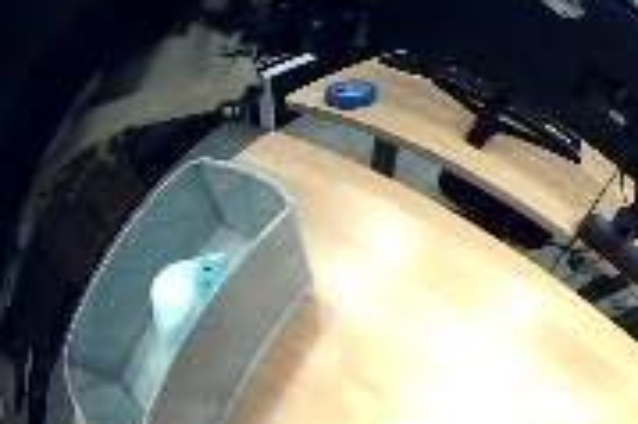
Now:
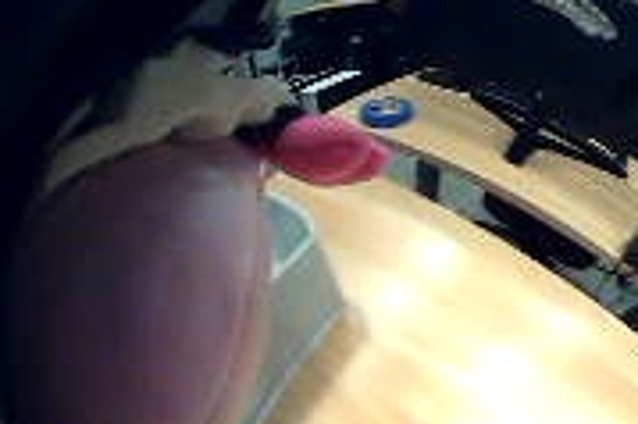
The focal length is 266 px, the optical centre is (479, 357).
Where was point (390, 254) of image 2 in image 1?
[354, 231]
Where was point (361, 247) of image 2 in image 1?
[326, 223]
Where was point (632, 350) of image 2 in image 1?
[589, 321]
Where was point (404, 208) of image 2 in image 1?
[367, 186]
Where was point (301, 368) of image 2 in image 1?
[272, 343]
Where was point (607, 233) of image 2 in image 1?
[561, 211]
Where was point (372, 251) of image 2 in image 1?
[336, 228]
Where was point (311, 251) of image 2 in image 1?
[284, 223]
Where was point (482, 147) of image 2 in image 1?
[443, 129]
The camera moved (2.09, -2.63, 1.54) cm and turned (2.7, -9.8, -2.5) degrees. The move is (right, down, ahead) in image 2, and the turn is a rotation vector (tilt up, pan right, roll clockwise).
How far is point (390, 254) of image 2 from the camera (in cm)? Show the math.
Same point in image 1: (354, 231)
Lens distortion: too large to triangulate
Depth by eye ≈ 42.7 cm
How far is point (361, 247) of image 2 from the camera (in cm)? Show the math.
Same point in image 1: (326, 223)
Lens distortion: too large to triangulate
Depth by eye ≈ 42.0 cm
